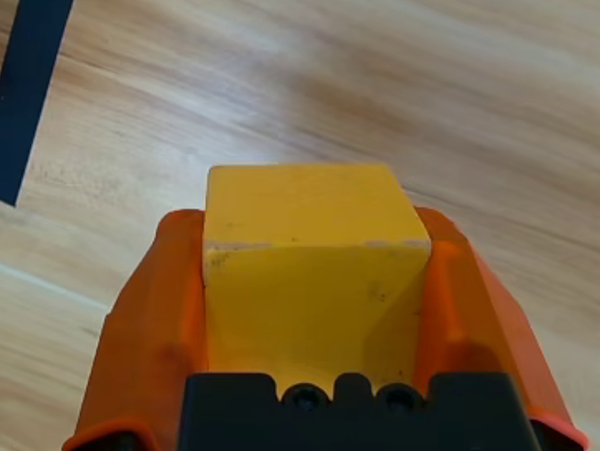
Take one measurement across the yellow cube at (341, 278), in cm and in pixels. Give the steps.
True size ≈ 4.1 cm
Edge pixels: (204, 278), (421, 278)
Size in pixels = 421 − 204 = 217 px
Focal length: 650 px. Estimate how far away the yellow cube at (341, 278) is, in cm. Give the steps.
Distance = focal length × true size ÷ size in pixels = 650 × 4.1 ÷ 217 = 12.3 cm
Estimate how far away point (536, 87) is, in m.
0.238
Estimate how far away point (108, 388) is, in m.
0.096
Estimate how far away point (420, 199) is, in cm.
25.4
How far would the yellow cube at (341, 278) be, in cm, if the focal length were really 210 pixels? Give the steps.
Distance = focal length × true size ÷ size in pixels = 210 × 4.1 ÷ 217 = 4.0 cm
